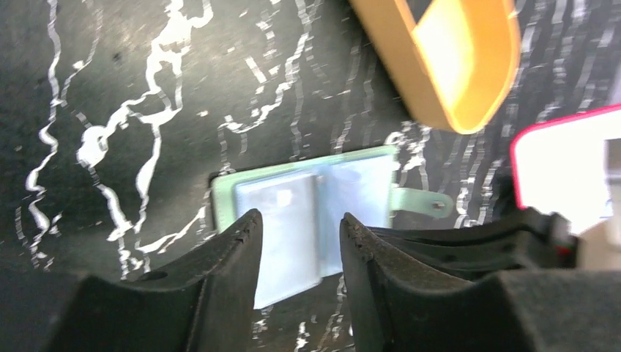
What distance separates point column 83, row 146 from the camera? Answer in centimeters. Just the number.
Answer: 15.4
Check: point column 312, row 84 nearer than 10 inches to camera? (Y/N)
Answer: Y
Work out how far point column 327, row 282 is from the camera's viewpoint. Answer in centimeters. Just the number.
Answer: 27.5
